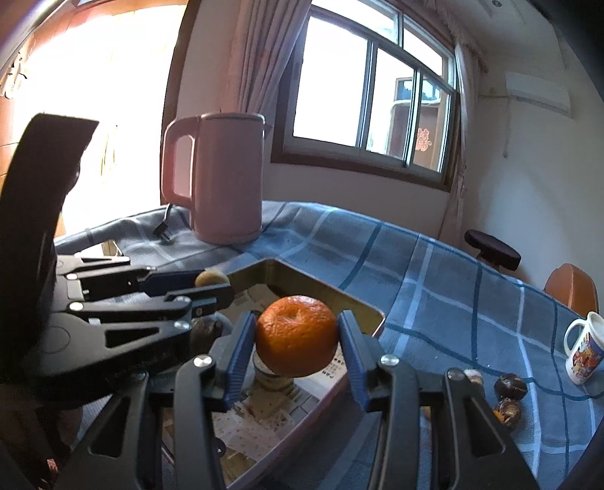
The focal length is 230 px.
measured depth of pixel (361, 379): 0.07 metres.
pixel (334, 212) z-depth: 0.45 metres.
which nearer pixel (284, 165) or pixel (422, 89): Pixel (284, 165).
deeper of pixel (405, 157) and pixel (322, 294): Pixel (405, 157).
